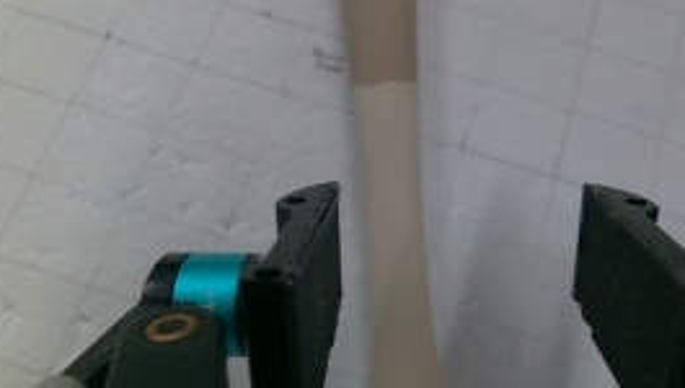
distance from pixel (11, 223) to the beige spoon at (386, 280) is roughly 86 mm
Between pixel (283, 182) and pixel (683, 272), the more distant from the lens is pixel (283, 182).
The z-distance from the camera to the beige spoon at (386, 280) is 127 mm.
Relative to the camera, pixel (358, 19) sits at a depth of 146 mm.
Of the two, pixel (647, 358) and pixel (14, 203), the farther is pixel (14, 203).
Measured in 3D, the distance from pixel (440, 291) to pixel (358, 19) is 73 mm.
